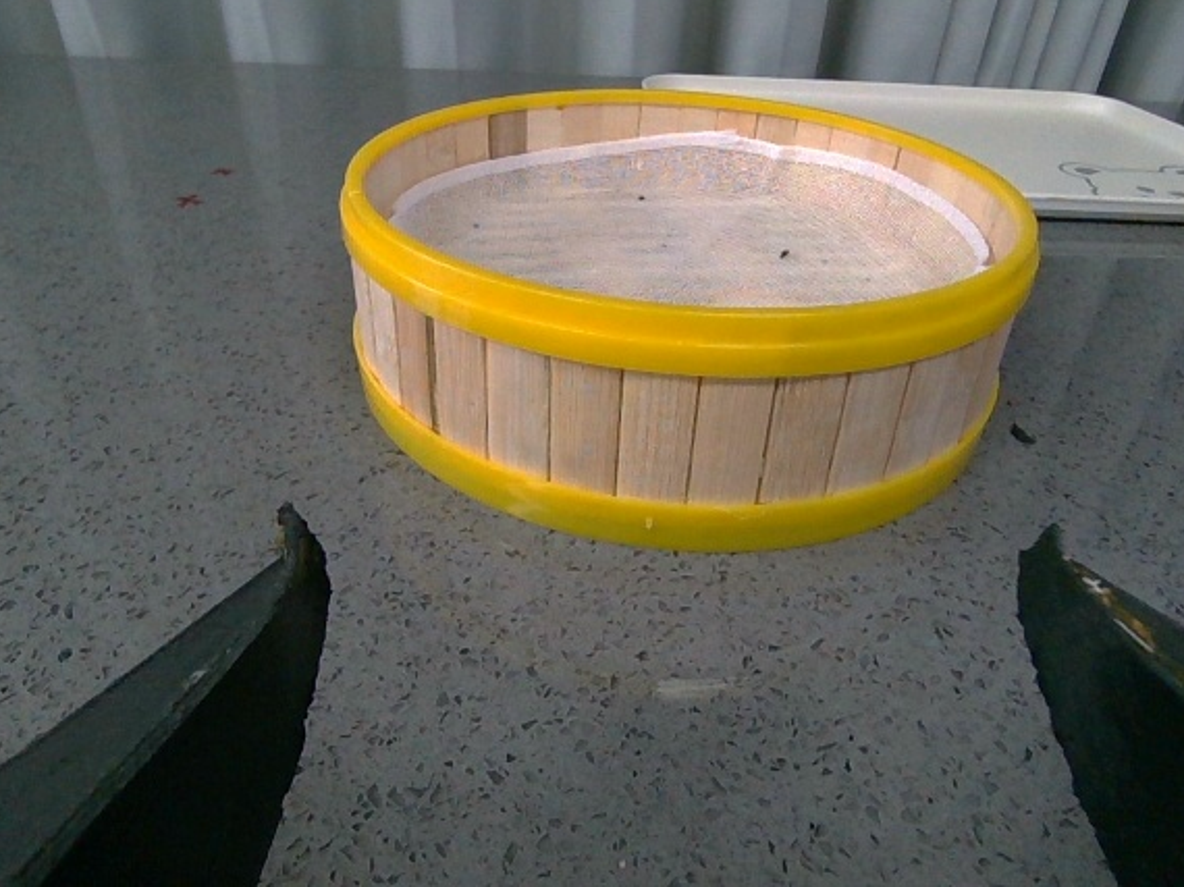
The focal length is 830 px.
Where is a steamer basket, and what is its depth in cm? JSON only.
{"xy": [696, 428], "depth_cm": 19.4}
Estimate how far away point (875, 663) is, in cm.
18.4
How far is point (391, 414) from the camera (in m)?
0.239
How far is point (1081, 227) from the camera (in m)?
0.438
